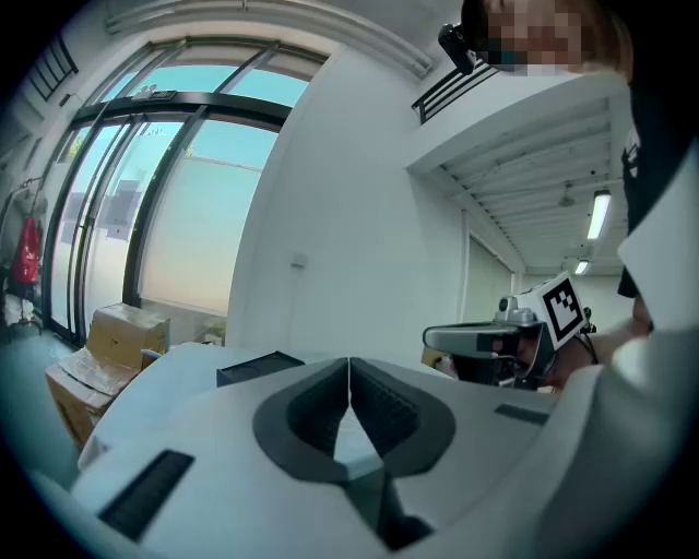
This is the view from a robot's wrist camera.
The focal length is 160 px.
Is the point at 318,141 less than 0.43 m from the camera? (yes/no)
No.
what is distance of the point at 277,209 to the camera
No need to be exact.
Approximately 0.96 m.
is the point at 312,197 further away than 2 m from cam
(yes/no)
No.
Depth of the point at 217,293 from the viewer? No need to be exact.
Approximately 1.08 m.
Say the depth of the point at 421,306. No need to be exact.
Approximately 1.50 m.
